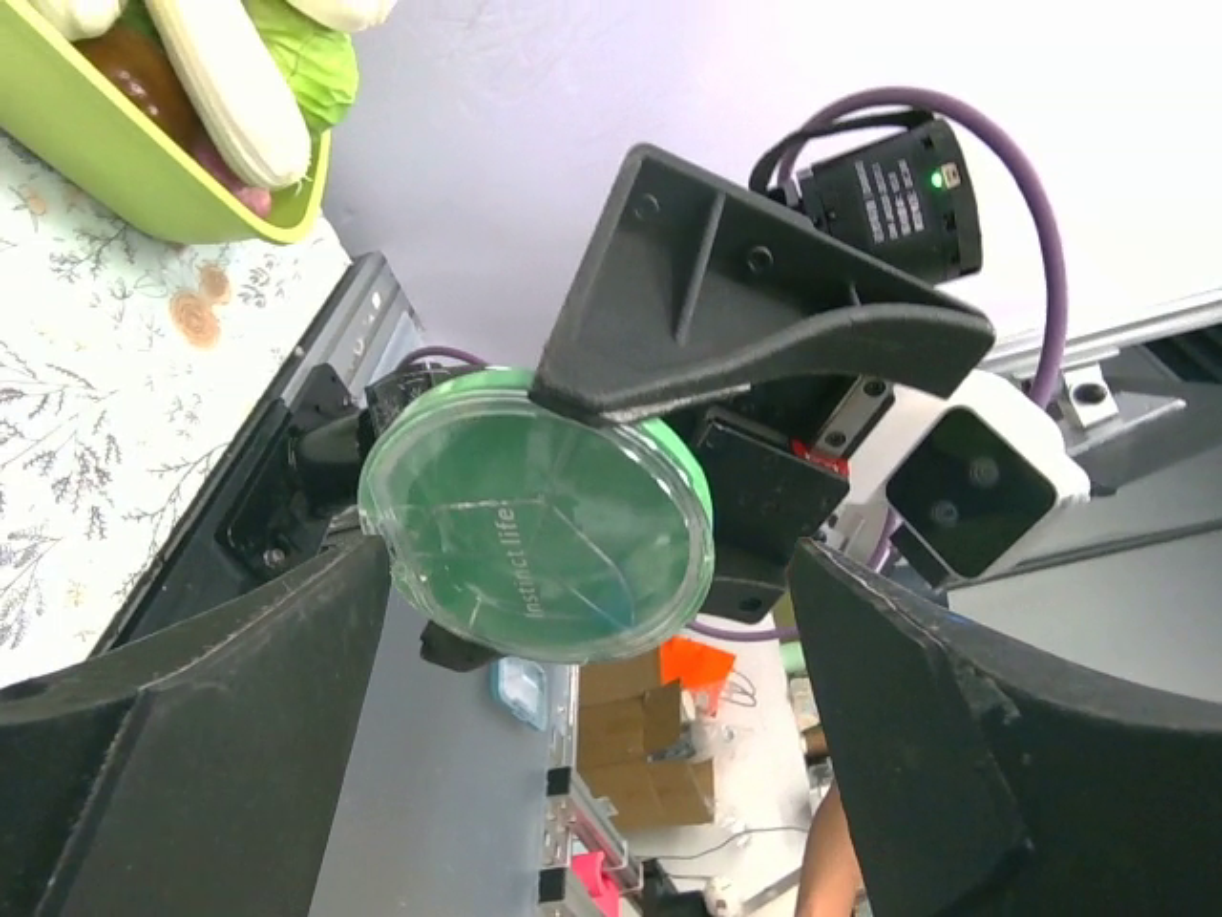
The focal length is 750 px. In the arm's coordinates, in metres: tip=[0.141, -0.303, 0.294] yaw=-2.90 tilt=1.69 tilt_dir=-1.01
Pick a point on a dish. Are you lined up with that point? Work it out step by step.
Dish: pixel (537, 541)
Where the gripper would land if lowered vertically: (589, 555)
Gap right in the picture ≈ -0.004 m
Gap up in the picture ≈ 0.003 m
Picture right, in the arm's axes = (cos(yaw), sin(yaw)) = (cos(-2.90), sin(-2.90)) = (-0.971, -0.239)
Picture up, in the arm's axes = (-sin(yaw), cos(yaw)) = (0.239, -0.971)
Move = gap right · picture right + gap up · picture up = -0.004 · (-0.971, -0.239) + 0.003 · (0.239, -0.971) = (0.005, -0.002) m
New position = tip + move = (0.141, -0.303) + (0.005, -0.002) = (0.146, -0.305) m
Distance to move = √(0.005² + (-0.002)²) = 0.005 m
Lined up (within 0.02 m)? 0.005 < 0.02, so yes
